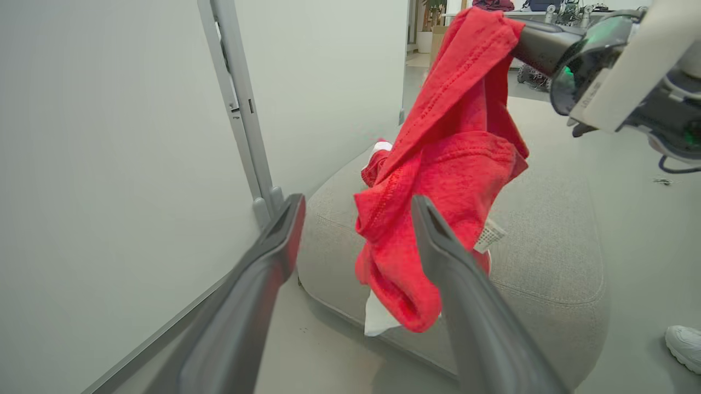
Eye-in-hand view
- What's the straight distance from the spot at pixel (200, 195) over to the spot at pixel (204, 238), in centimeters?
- 11.6 centimeters
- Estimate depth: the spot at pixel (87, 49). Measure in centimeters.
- 38.7 centimeters
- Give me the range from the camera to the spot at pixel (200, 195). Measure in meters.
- 0.627 meters
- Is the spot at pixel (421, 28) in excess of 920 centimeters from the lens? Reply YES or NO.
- NO
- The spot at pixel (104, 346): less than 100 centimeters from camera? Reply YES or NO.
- YES
